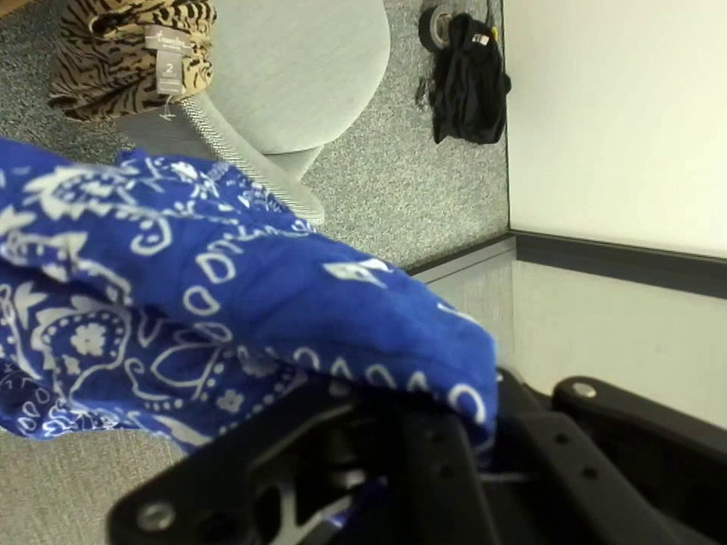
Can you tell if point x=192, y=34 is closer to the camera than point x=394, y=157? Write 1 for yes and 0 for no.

1

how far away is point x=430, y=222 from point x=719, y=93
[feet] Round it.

3 ft.

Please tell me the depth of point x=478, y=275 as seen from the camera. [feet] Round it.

6 ft.

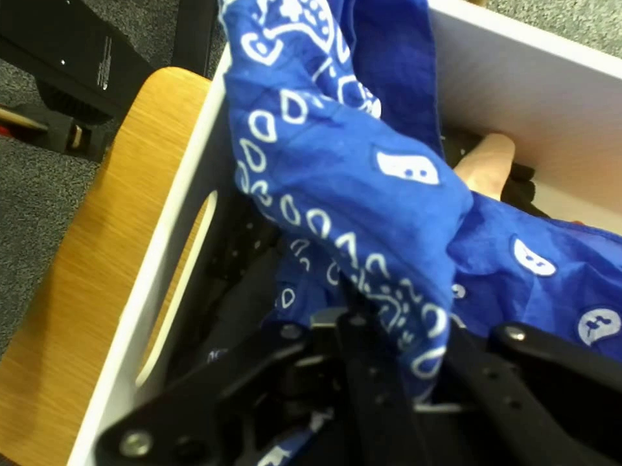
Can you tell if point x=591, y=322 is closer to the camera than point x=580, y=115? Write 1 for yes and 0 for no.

1

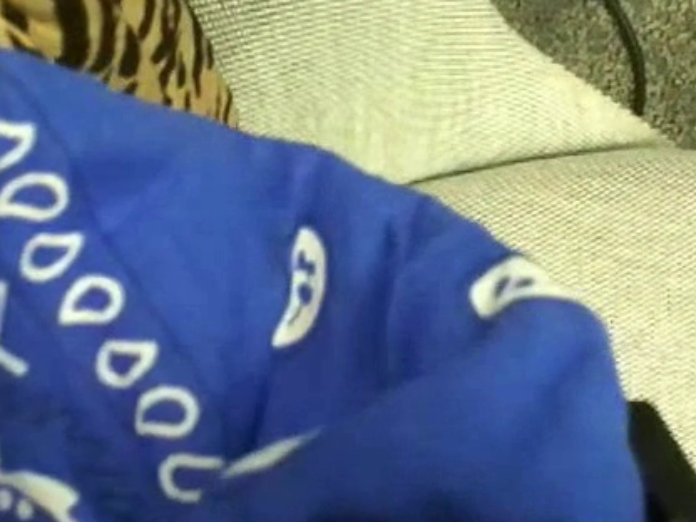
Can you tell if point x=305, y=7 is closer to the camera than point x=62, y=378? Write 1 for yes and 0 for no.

0

